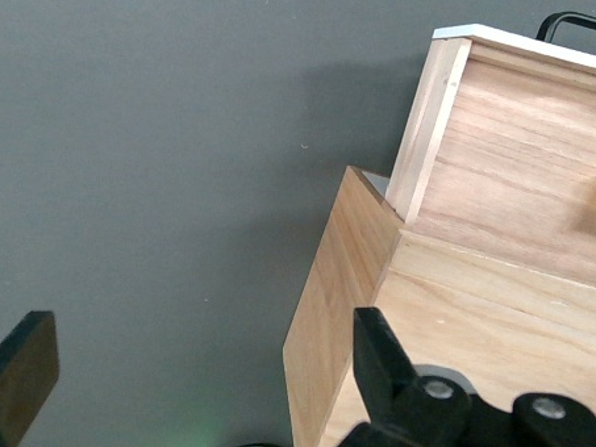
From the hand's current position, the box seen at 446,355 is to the right.
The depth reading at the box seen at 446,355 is 0.416 m.
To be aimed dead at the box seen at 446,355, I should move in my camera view down.
